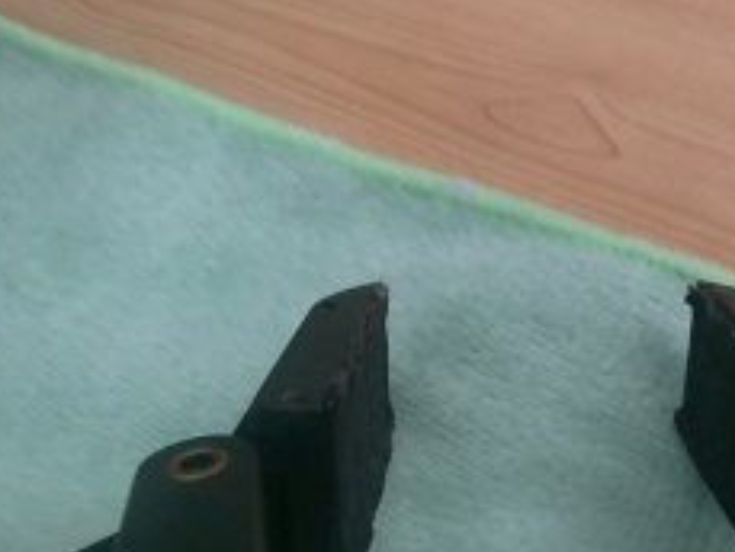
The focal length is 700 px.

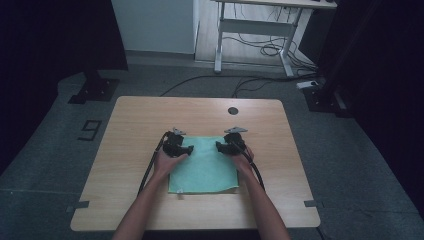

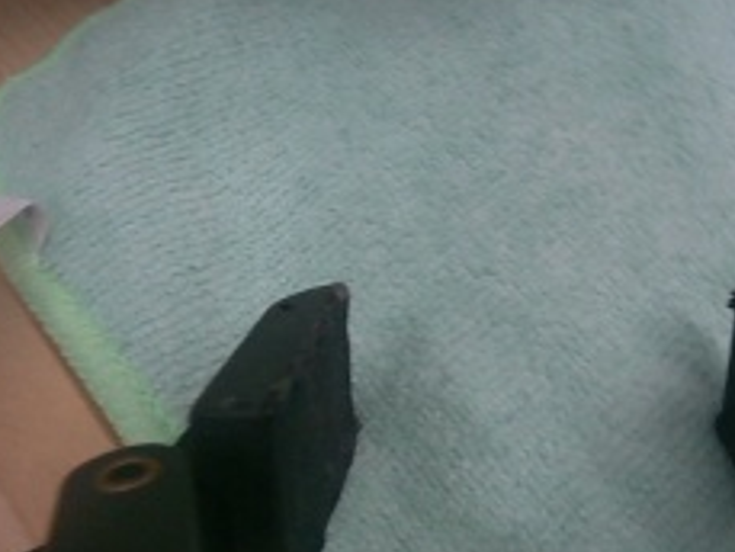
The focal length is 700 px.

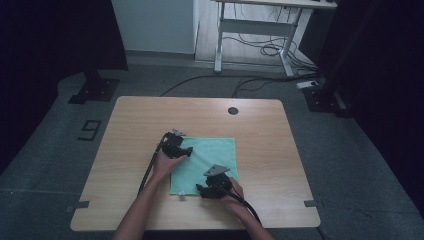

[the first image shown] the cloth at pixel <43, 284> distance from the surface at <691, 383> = 12 cm
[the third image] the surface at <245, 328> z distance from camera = 10 cm
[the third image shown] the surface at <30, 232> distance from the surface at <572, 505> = 11 cm
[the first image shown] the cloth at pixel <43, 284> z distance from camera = 14 cm
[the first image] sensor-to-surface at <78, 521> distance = 12 cm
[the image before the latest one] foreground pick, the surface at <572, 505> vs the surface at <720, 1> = The surface at <572, 505>
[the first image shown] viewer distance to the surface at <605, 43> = 16 cm
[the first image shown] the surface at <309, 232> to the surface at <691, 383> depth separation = 5 cm
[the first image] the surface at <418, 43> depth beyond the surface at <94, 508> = 5 cm
